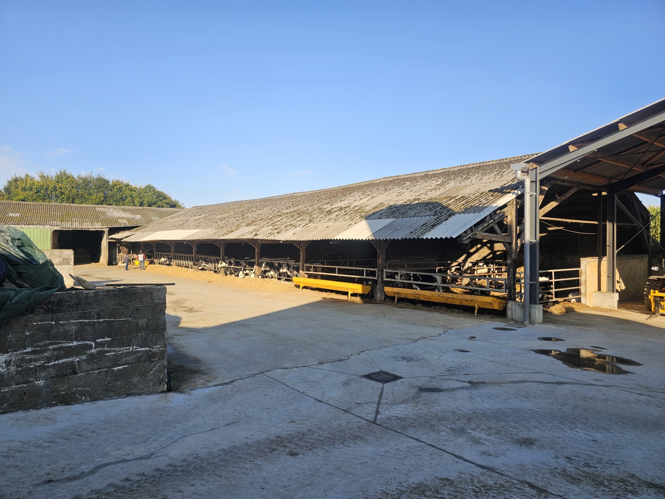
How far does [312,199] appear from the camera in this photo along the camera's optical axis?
27.5 m

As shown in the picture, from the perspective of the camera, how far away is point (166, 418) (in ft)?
16.4

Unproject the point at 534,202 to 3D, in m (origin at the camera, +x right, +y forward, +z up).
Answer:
(5.72, 11.98, 1.34)

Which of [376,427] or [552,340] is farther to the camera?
[552,340]

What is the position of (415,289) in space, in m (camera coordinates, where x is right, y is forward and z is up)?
(3.08, 15.70, -1.47)

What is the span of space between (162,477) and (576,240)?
1939 centimetres

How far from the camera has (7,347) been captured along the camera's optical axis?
4.75 meters

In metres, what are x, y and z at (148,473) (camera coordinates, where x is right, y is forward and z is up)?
(-1.63, 3.74, -1.97)

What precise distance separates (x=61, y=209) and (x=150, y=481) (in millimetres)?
41632

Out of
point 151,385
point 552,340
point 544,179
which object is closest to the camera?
point 151,385

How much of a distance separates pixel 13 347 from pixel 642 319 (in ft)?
49.1

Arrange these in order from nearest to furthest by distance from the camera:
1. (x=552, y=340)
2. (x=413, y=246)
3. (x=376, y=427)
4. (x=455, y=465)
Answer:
(x=455, y=465) → (x=376, y=427) → (x=552, y=340) → (x=413, y=246)

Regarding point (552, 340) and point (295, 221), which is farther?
point (295, 221)

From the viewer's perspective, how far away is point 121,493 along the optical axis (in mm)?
3389

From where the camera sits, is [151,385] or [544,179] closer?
[151,385]

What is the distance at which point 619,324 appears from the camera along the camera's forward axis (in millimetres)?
11773

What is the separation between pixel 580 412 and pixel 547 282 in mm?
11373

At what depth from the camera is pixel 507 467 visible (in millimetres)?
3951

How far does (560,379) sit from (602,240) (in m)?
11.4

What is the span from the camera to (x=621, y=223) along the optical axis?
1591 centimetres

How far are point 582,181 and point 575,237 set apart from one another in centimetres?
546

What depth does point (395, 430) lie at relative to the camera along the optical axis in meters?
4.79

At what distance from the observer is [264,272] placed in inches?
899
